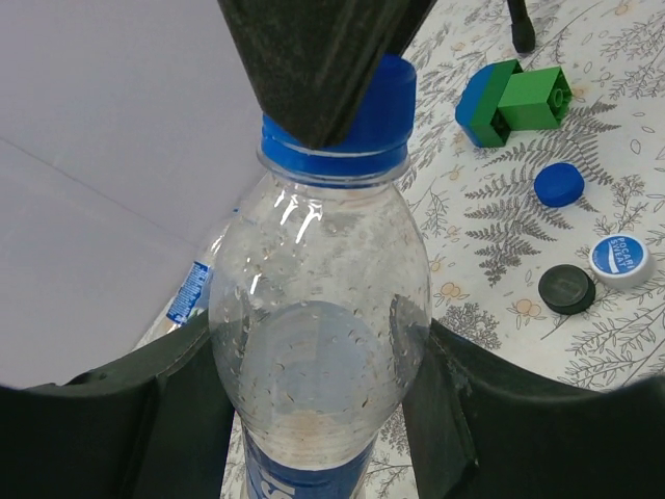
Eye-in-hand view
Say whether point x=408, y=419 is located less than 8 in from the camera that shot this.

Yes.

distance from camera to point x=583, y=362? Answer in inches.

9.3 in.

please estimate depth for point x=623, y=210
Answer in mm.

256 mm.

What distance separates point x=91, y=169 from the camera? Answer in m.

0.529 m.

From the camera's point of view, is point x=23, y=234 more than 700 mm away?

No.

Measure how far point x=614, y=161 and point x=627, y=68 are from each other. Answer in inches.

3.2 in.

